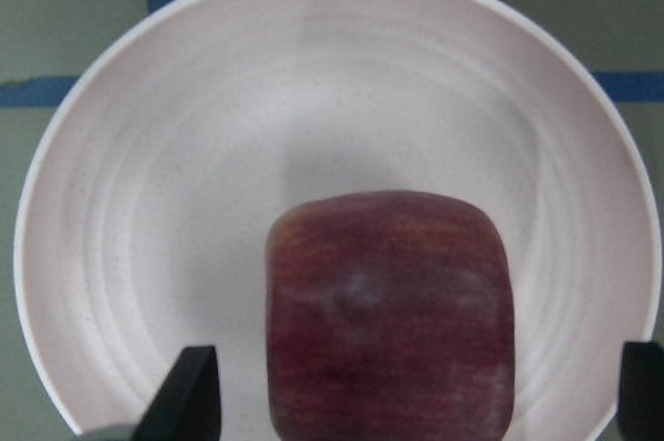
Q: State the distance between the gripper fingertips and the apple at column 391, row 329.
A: About 12 millimetres
